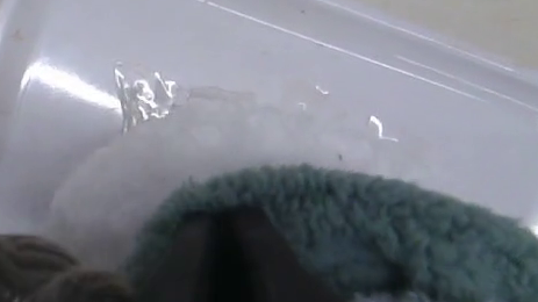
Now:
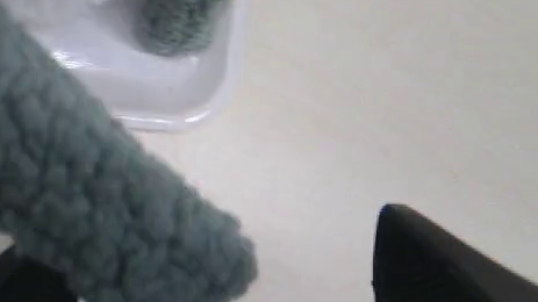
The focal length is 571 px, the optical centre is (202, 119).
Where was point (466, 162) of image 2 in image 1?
out of view
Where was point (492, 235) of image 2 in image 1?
out of view
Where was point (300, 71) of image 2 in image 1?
out of view
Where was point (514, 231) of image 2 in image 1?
out of view
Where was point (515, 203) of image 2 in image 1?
out of view
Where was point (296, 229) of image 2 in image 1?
out of view
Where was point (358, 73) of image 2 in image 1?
out of view
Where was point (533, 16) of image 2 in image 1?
out of view
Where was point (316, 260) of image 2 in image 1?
out of view
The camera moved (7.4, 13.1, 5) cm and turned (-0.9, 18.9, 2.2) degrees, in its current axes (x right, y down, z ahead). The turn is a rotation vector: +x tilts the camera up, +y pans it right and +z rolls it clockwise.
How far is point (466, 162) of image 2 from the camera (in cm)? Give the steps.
In image 1: out of view, so can't triangulate
Depth by eye ≈ 32.8 cm
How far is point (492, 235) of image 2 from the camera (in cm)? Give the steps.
In image 1: out of view, so can't triangulate
Depth by eye ≈ 33.7 cm
